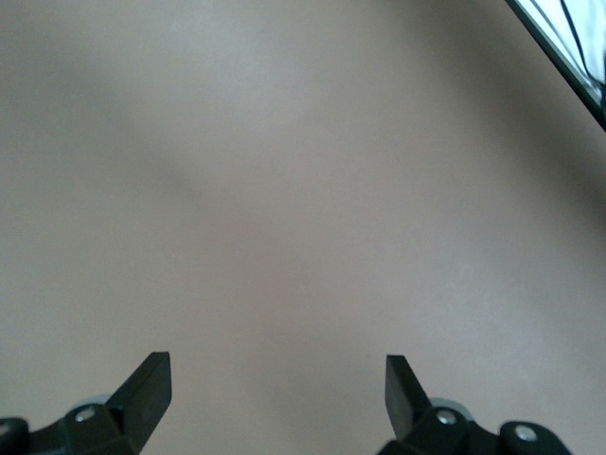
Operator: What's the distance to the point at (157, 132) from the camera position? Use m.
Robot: Approx. 0.460 m.
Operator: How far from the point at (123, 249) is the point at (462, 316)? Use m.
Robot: Approx. 0.452 m.
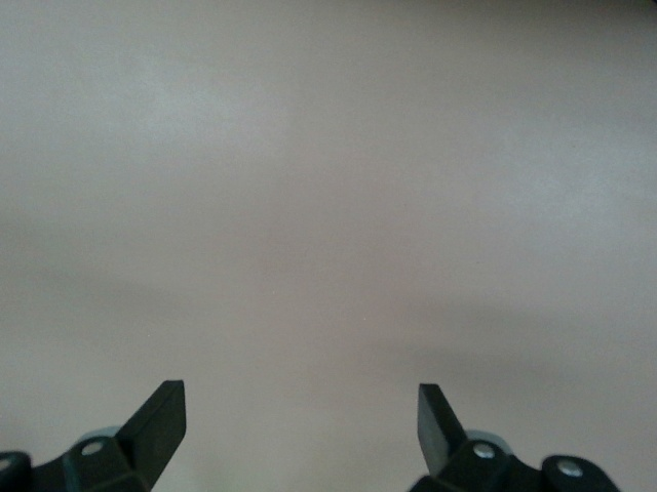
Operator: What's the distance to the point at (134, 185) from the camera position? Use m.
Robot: Approx. 0.551 m.
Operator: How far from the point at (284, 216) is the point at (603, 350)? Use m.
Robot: Approx. 0.488 m.
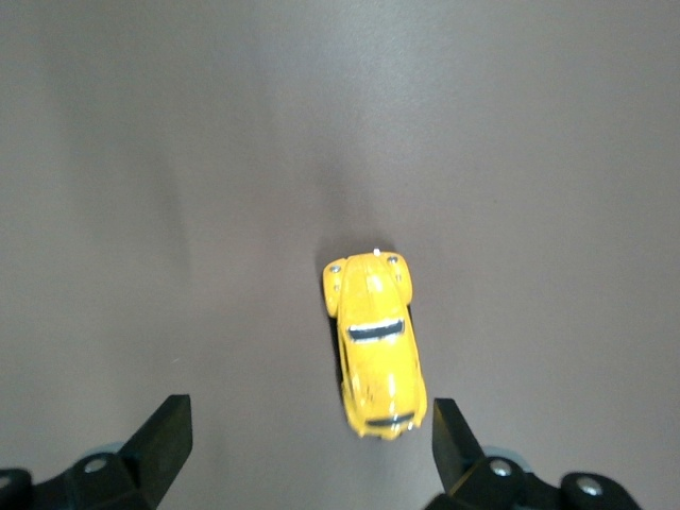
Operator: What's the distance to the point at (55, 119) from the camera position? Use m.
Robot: Approx. 0.226 m.
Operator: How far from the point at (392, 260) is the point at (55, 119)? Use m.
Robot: Approx. 0.202 m.
